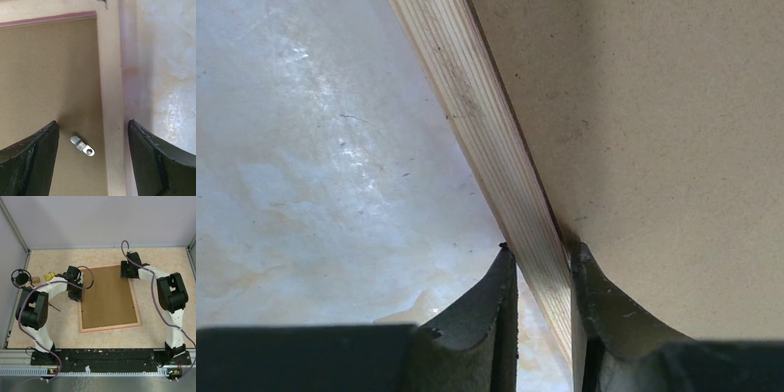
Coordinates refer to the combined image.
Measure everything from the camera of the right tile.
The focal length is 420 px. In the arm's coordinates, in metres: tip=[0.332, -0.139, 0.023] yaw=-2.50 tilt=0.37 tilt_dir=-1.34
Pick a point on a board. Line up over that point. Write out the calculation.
Board: pixel (730, 113)
Where the gripper would land: (547, 253)
Gap right in the image ≈ 0.064 m
Gap up in the image ≈ 0.047 m
Image right, in the arm's axes = (cos(yaw), sin(yaw)) = (cos(-2.50), sin(-2.50)) = (-0.801, -0.598)
Image up, in the arm's axes = (-sin(yaw), cos(yaw)) = (0.598, -0.801)
Move = gap right · image right + gap up · image up = 0.064 · (-0.801, -0.598) + 0.047 · (0.598, -0.801) = (-0.023, -0.076) m
Target = tip + move = (0.332, -0.139) + (-0.023, -0.076) = (0.309, -0.215) m
Distance to move = √((-0.023)² + (-0.076)²) = 0.079 m
Lined up before the move (within 0.02 m)? 0.079 ≥ 0.02, so no
